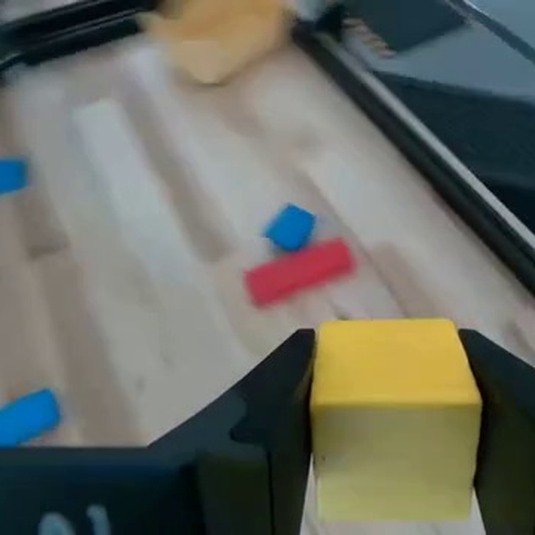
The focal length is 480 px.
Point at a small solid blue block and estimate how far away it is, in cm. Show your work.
Location: (290, 228)
Opposite edges: (273, 219), (309, 237)
Size in pixels = √((309 - 273)² + (237 - 219)²) = 40 px
Physical size ≈ 3.6 cm
Depth = focal length · physical size / size in pixels = 480 · 3.6 / 40 = 43.2 cm
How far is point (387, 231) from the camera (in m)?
0.439
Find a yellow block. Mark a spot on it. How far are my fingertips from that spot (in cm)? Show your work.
Where the fingertips would meet: at (379, 354), depth ≈ 10.9 cm
Yellow block: at (396, 396), depth ≈ 8.3 cm
Forward = object depth - fingertip depth = 8.3 - 10.9 = -2.6 cm
Right of the fingertips ≈ 0.0 cm
Down from the fingertips ≈ 0.3 cm
Total distance = √(forward² + right² + down²) = √((-2.6)² + 0.0² + 0.3²) = 2.6 cm
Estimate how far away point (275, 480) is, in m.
0.065
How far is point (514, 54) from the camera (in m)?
2.022
